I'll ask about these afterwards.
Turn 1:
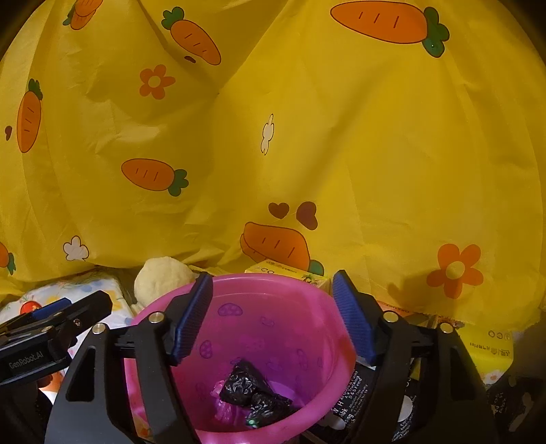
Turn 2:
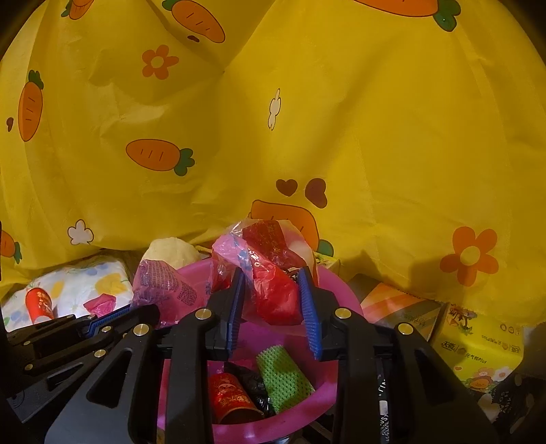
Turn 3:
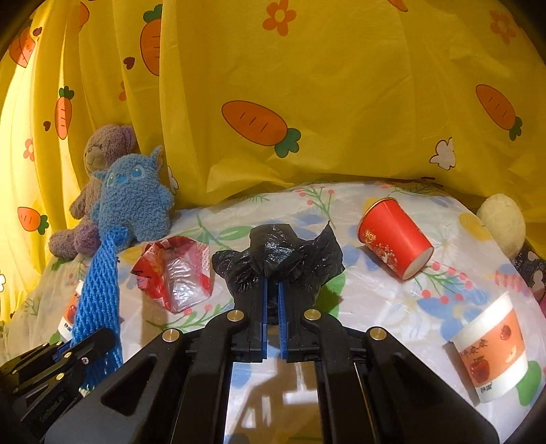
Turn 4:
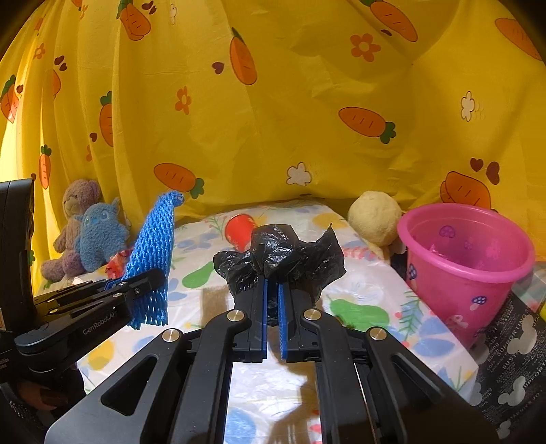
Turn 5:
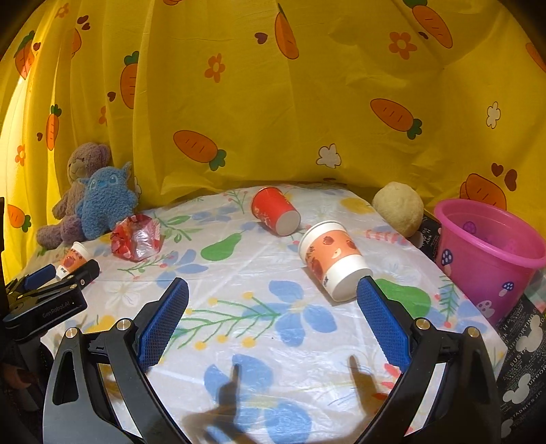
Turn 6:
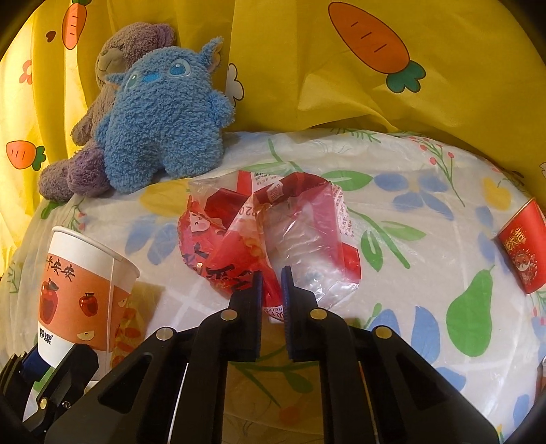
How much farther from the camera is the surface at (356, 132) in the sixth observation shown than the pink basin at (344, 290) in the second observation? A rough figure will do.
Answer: 61 mm
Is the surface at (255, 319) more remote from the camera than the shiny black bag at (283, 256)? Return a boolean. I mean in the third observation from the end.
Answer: False
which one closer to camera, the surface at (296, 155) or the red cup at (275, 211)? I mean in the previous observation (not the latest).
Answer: The red cup at (275, 211)
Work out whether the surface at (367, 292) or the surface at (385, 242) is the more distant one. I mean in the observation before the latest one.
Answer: The surface at (385, 242)
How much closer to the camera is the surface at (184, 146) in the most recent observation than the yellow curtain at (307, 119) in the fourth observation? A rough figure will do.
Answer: 274 mm
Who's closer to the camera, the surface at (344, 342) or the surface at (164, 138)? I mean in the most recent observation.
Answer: The surface at (344, 342)
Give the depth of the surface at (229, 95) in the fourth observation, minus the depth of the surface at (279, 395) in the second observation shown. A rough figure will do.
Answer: 182 mm
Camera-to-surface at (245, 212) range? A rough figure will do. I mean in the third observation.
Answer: 386 mm
